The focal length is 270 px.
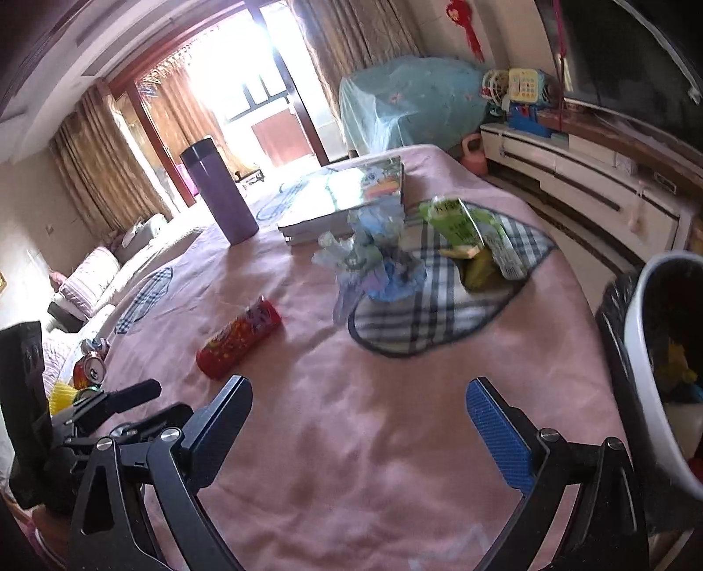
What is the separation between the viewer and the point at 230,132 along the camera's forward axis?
281.2cm

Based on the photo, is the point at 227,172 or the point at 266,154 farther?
the point at 266,154

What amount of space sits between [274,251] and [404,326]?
229 millimetres

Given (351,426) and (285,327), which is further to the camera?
(285,327)

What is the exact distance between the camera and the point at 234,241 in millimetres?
435

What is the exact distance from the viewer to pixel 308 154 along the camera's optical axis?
300.1 cm

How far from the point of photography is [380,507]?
0.369 ft

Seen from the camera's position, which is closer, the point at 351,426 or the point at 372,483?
the point at 372,483

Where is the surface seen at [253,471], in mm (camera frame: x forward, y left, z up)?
(146, 70, -115)

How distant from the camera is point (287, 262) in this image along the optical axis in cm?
31.7

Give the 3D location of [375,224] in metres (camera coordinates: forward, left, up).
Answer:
(0.186, -0.013, 0.055)

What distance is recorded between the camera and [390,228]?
0.188 m

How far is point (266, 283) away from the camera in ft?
0.989

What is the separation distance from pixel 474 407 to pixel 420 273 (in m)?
0.106

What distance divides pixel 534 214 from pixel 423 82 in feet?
5.144

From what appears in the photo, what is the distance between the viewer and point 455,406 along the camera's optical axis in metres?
0.140
